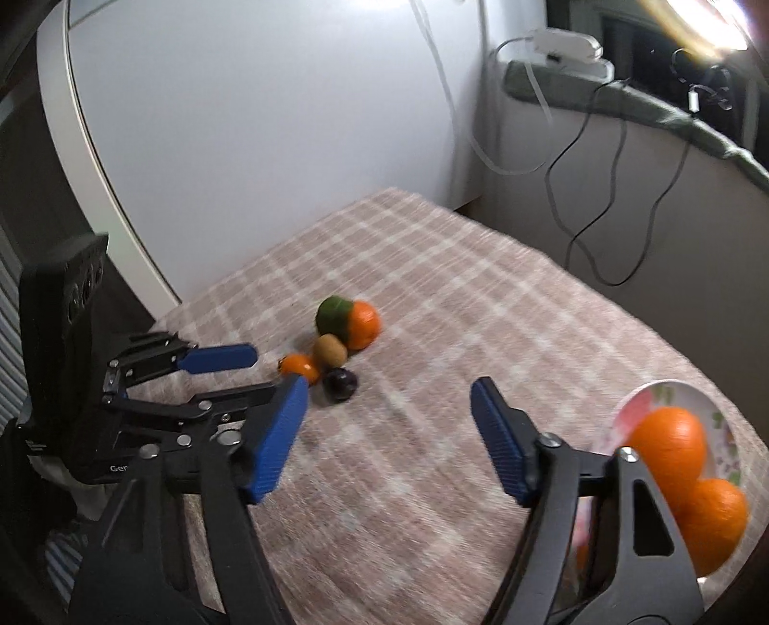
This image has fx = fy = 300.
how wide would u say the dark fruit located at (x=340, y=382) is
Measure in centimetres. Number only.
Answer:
2.5
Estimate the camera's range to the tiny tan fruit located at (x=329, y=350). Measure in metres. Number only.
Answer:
0.211
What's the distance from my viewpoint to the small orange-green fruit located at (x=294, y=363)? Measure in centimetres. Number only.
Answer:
21.0
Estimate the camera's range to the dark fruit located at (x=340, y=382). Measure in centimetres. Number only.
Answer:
19.9
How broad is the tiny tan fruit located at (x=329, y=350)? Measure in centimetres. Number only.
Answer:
2.6
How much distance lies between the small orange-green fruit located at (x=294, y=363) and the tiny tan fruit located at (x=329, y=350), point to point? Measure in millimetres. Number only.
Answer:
29
